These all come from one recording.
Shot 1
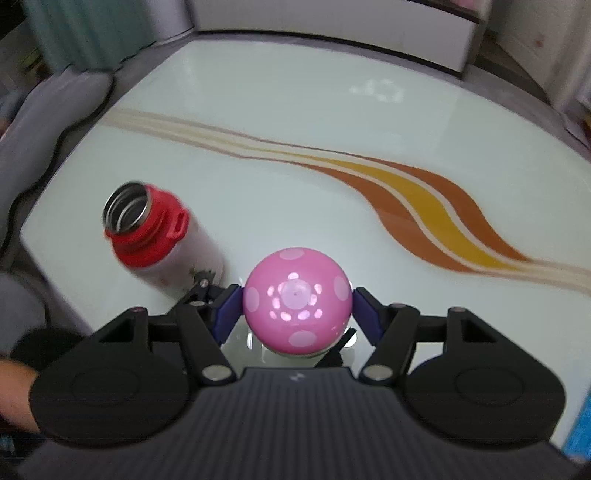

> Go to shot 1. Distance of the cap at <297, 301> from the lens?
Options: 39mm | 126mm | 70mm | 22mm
126mm
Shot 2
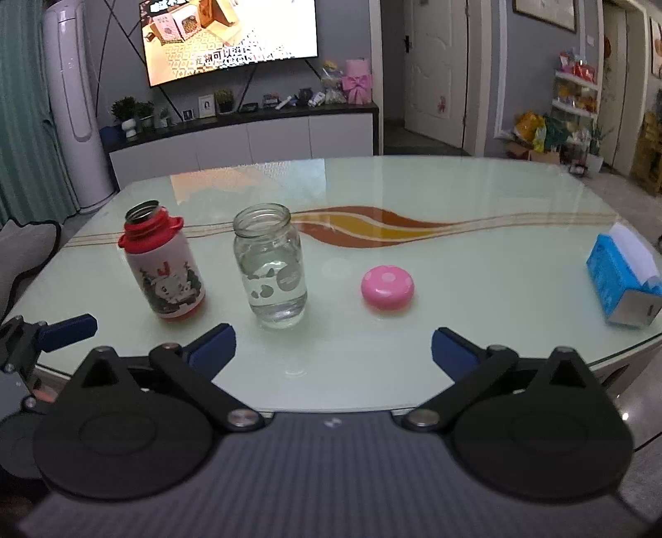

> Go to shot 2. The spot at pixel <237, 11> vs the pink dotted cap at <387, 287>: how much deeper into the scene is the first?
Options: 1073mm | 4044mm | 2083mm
1073mm
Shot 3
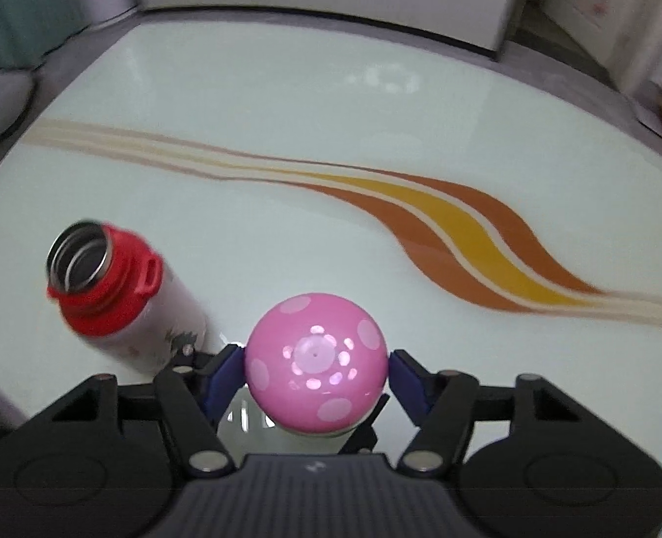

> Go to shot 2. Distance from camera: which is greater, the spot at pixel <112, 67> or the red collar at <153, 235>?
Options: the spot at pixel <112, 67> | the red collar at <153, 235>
the spot at pixel <112, 67>
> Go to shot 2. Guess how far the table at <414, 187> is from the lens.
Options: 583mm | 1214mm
583mm
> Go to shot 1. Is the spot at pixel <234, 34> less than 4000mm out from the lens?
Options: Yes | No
Yes
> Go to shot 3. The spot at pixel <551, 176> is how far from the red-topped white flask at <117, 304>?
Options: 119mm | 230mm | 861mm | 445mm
445mm
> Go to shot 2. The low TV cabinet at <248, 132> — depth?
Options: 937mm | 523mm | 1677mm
1677mm
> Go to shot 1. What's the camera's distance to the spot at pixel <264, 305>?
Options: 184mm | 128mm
128mm
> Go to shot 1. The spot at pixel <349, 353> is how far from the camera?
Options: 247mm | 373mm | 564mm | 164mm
247mm
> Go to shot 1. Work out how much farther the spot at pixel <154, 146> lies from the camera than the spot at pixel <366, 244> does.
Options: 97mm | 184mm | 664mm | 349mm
97mm
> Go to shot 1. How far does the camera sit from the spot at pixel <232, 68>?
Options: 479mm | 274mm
479mm
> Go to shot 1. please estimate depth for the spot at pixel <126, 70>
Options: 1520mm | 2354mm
1520mm
